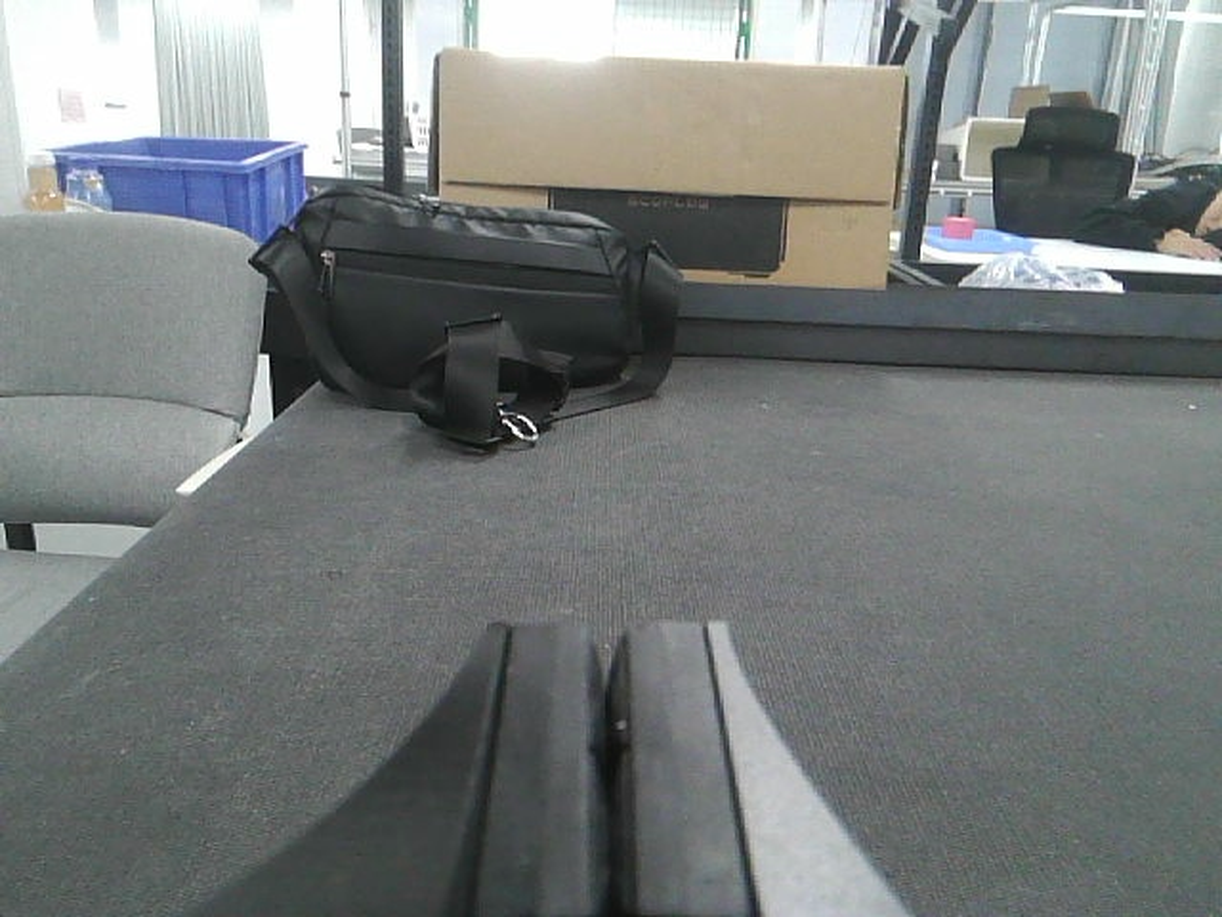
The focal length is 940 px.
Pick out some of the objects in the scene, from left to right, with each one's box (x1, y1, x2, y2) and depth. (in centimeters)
- gray chair: [0, 214, 265, 659], 115.1 cm
- blue plastic crate: [53, 138, 306, 241], 140.6 cm
- plastic bottle: [65, 168, 86, 212], 135.0 cm
- plastic bottle: [82, 170, 113, 212], 136.0 cm
- black sling bag: [250, 187, 682, 447], 68.8 cm
- large cardboard box: [432, 50, 905, 287], 89.6 cm

